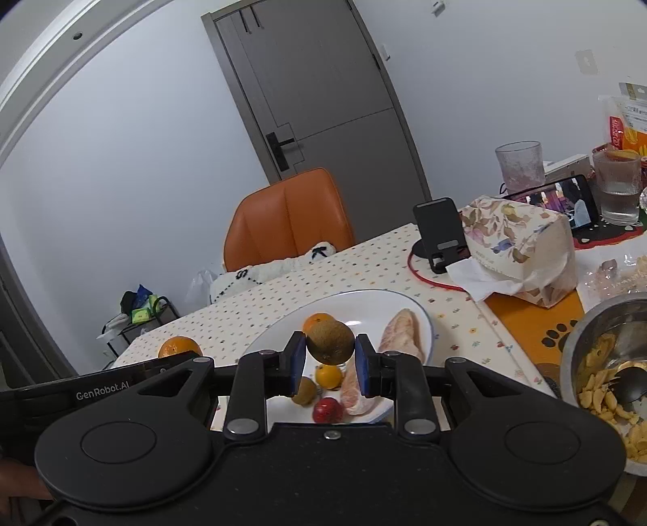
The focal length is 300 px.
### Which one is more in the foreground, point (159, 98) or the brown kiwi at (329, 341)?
In the depth comparison of point (159, 98) and the brown kiwi at (329, 341), the closer one is the brown kiwi at (329, 341).

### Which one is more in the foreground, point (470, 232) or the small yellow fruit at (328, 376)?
In the depth comparison of point (470, 232) and the small yellow fruit at (328, 376), the closer one is the small yellow fruit at (328, 376).

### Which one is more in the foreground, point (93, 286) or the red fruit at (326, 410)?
In the depth comparison of point (93, 286) and the red fruit at (326, 410), the closer one is the red fruit at (326, 410).

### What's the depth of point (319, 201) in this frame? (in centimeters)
Point (319, 201) sits 80.5 centimeters from the camera.

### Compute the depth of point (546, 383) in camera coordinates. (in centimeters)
Point (546, 383) has a depth from the camera of 17.3 centimeters.

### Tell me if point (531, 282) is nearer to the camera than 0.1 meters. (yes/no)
No.

